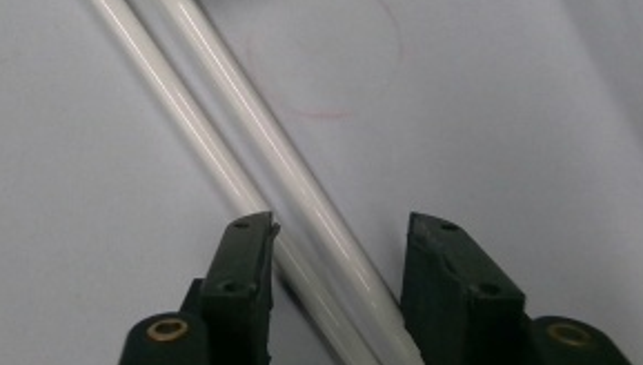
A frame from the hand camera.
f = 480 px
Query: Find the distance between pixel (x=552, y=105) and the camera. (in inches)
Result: That's 4.8 inches.
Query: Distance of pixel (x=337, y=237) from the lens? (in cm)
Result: About 10.7 centimetres from the camera.
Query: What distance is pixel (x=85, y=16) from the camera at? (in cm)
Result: The camera is 12.2 centimetres from pixel (x=85, y=16).
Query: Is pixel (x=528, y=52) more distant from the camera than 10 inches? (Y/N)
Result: N
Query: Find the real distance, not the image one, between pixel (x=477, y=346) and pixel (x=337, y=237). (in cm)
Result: That's roughly 4.7 centimetres.
